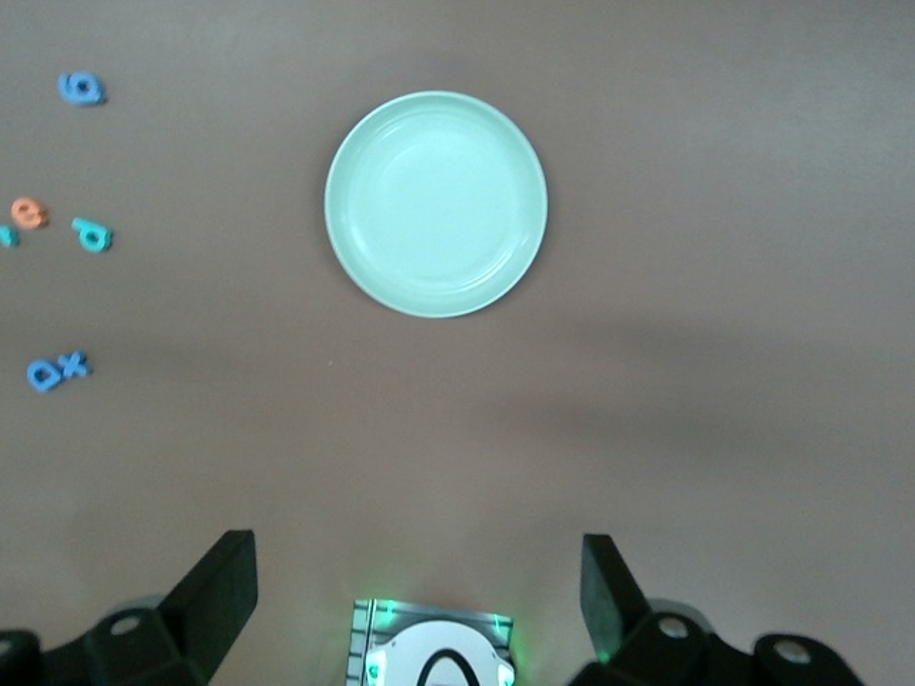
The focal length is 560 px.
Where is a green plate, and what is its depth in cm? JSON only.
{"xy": [436, 189], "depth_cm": 51.1}
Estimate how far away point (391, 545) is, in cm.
64.4
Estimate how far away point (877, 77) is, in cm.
48.5
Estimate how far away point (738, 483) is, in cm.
61.6
